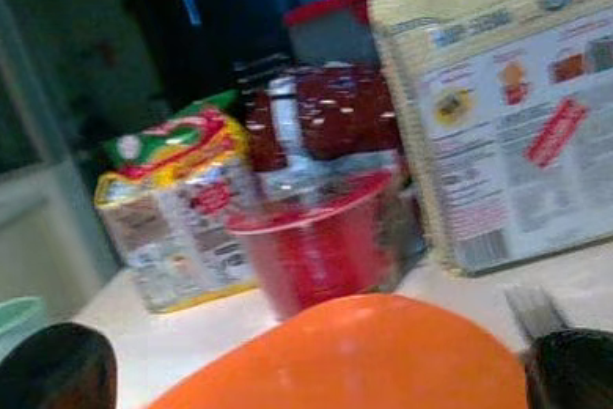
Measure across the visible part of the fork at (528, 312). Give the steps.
Physical span ≈ 2.6 cm
Edge pixels: (514, 320), (553, 301)
Span in pixels = √((553 - 514)² + (320 - 301)²) = 43 px
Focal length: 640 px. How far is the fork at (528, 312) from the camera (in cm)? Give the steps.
Distance from the camera = focal length · physical span / span in pixels = 640 · 2.6 / 43 = 38.7 cm
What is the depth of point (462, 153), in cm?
40.3
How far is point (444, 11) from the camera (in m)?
0.39
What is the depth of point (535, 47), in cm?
37.1
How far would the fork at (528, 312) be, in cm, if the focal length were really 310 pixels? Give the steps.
Distance from the camera = focal length · physical span / span in pixels = 310 · 2.6 / 43 = 18.7 cm
